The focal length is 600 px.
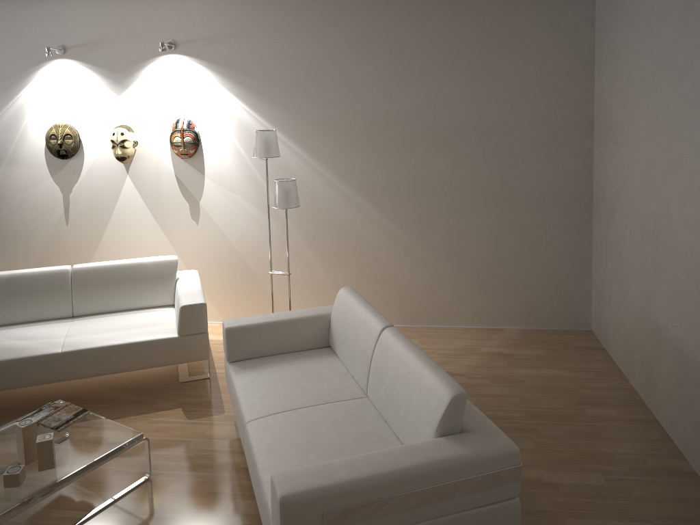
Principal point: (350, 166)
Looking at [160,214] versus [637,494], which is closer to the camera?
[637,494]

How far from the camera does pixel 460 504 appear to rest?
6.95 feet

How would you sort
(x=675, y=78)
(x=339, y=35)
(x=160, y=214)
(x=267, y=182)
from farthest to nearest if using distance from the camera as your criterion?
(x=160, y=214) → (x=339, y=35) → (x=267, y=182) → (x=675, y=78)

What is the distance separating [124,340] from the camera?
149 inches

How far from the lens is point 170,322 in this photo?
161 inches

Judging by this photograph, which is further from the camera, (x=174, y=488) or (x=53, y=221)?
(x=53, y=221)

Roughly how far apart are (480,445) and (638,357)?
2004mm

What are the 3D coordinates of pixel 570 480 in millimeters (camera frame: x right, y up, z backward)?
(1062, -1510, -2884)

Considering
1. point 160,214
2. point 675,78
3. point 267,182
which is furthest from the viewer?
point 160,214

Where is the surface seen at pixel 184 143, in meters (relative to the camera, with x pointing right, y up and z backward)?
(-1.36, 0.19, -4.94)

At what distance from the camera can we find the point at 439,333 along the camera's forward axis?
4.78m

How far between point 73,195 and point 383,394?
3.63 m

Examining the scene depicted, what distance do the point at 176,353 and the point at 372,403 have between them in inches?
62.0

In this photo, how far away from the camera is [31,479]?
8.52 ft

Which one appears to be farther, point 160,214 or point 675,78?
point 160,214

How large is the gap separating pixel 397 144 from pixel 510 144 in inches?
34.7

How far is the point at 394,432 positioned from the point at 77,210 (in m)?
3.72

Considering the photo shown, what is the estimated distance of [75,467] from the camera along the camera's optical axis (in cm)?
267

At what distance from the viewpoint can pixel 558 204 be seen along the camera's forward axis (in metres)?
4.68

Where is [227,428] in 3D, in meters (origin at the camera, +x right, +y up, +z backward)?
(-0.70, -1.50, -3.43)

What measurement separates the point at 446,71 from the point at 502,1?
68 centimetres

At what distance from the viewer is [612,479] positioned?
2.88 m

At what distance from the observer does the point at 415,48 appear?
4698 millimetres
